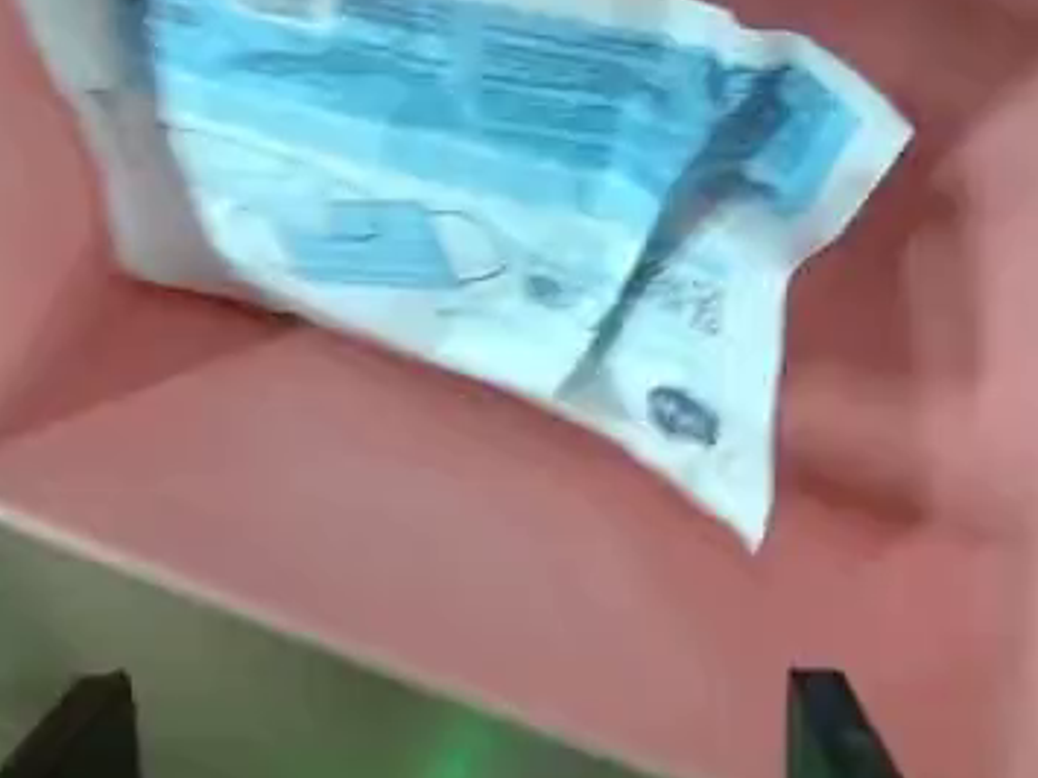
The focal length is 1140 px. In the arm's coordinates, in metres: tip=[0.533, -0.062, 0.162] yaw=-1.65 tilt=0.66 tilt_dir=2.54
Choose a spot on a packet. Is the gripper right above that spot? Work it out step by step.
Packet: at (442, 176)
Spot straight below the gripper: (720, 161)
Offset right in the picture: about -0.070 m
Offset up in the picture: about -0.019 m
Picture right, in the arm's axes = (cos(yaw), sin(yaw)) = (cos(-1.65), sin(-1.65)) = (-0.079, -0.997)
Picture up, in the arm's axes = (-sin(yaw), cos(yaw)) = (0.997, -0.079)
Move = offset right * picture right + offset up * picture up = -0.070 * (-0.079, -0.997) + (-0.019) * (0.997, -0.079) = (-0.013, 0.071) m
Goal = tip + move = (0.533, -0.062) + (-0.013, 0.071) = (0.520, 0.009) m
Length of the move = sqrt((-0.013)^2 + 0.071^2) = 0.072 m
Lined up (within 0.02 m)? 0.072 >= 0.02, so no
